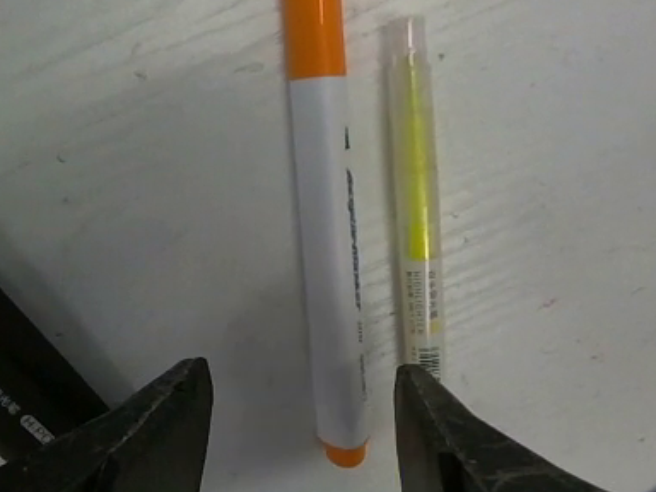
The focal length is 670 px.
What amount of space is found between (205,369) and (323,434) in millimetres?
40

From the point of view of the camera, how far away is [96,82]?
0.15 m

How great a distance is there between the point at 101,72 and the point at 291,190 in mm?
48

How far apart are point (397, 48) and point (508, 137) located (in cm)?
3.4

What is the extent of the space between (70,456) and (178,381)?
3.7 centimetres

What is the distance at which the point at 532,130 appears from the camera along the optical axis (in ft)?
0.54

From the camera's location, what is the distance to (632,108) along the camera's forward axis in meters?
0.17

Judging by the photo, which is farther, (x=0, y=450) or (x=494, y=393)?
(x=494, y=393)

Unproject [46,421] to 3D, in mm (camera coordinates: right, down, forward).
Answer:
(-62, 39, 145)

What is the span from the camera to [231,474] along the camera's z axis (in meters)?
0.17

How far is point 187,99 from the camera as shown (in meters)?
0.15

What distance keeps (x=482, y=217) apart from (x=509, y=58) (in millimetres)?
37

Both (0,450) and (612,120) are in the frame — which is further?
(612,120)

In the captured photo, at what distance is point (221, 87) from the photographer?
0.15m

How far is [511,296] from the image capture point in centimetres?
17.1

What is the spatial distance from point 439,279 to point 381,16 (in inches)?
2.44

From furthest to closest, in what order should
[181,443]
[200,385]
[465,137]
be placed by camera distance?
[465,137], [200,385], [181,443]

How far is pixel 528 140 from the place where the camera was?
0.16 metres

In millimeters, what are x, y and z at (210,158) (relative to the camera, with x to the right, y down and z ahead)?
(-26, -20, 153)

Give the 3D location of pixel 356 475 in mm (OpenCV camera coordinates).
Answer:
(7, 61, 174)

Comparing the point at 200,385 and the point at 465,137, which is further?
the point at 465,137

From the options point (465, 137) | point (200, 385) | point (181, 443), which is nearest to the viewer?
point (181, 443)

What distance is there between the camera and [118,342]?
0.16m
